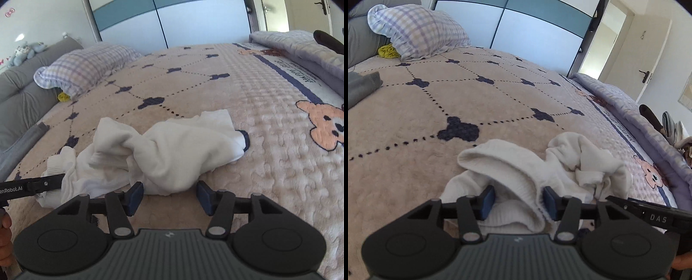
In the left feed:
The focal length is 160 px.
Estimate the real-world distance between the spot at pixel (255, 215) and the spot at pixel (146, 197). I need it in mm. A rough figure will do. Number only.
119
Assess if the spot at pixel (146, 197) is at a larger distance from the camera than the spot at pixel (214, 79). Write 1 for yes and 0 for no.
0
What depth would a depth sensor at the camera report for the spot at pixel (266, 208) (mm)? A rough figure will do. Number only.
72
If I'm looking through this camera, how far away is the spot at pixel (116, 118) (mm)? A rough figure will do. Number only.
341
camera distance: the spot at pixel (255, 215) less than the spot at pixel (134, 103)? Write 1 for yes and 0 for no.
1
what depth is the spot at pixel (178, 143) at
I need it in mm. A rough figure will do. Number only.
143
